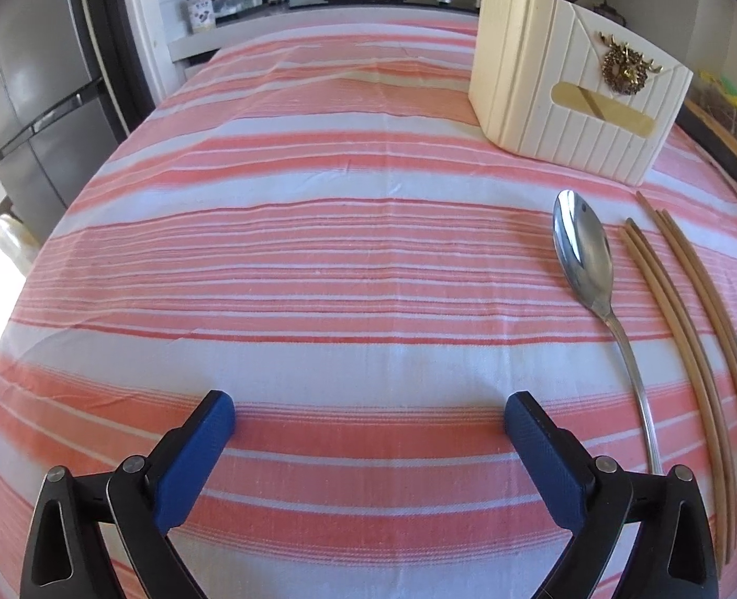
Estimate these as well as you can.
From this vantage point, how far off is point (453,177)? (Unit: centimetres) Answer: 17.7
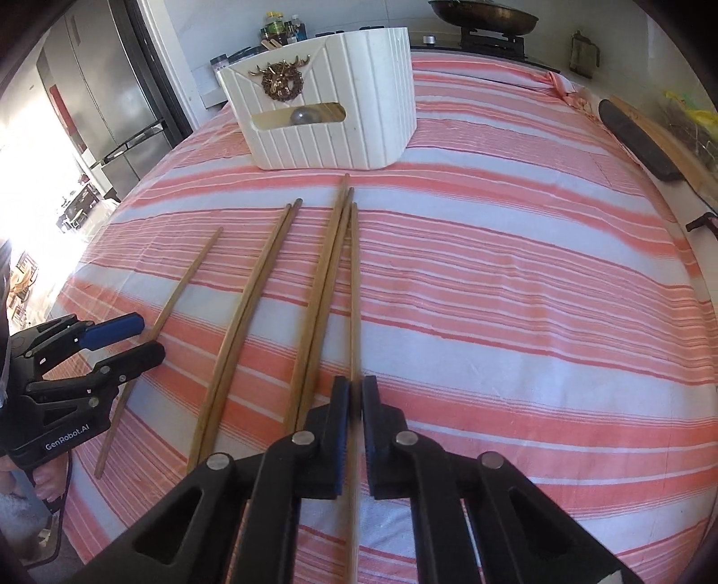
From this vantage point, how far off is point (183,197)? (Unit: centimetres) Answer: 26.8
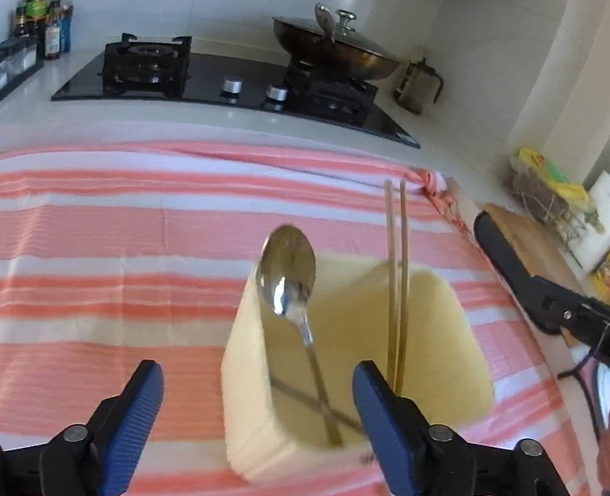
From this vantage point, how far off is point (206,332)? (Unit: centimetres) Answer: 28.3
